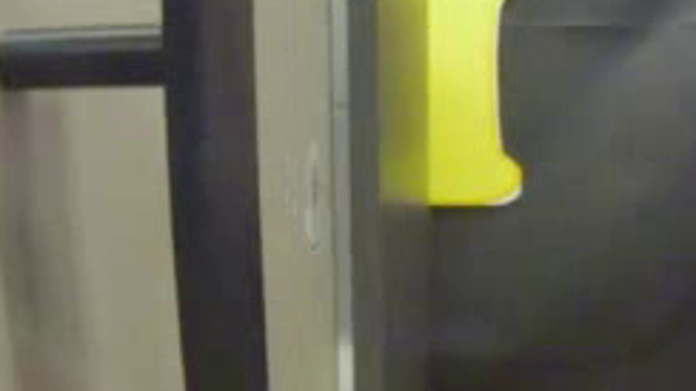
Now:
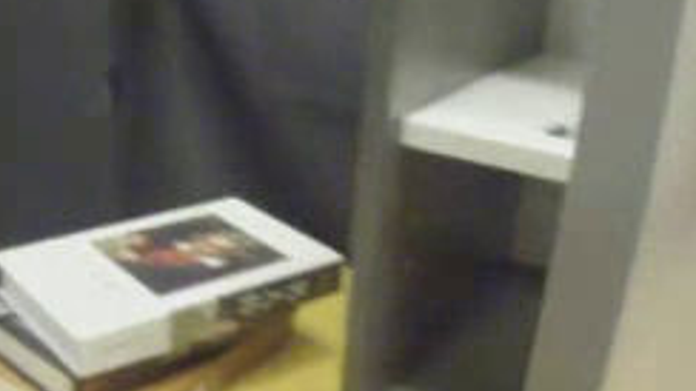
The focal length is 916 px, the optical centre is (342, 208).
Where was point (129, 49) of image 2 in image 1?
out of view
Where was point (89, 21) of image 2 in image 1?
out of view
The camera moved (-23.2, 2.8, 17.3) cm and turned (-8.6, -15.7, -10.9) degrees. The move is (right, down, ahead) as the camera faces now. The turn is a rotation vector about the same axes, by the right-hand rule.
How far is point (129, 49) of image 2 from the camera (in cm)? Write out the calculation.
In image 1: out of view, so can't triangulate
Estimated depth ≈ 116.2 cm
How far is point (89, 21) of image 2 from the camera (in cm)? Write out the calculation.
In image 1: out of view, so can't triangulate
Estimated depth ≈ 109.6 cm
